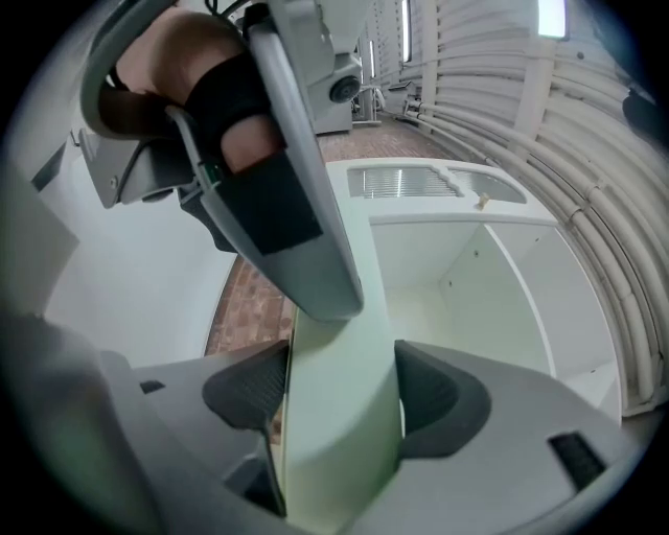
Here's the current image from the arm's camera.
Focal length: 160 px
3D dist point <465, 293> to point <339, 330> ... 36.9cm
depth offset point <221, 321> relative to point <427, 256> ... 19.6cm
point <438, 318> or point <460, 284> in front ... Point <460, 284>
point <443, 182> depth estimate ... 32.1cm
point <465, 293> camera depth ... 30.8cm
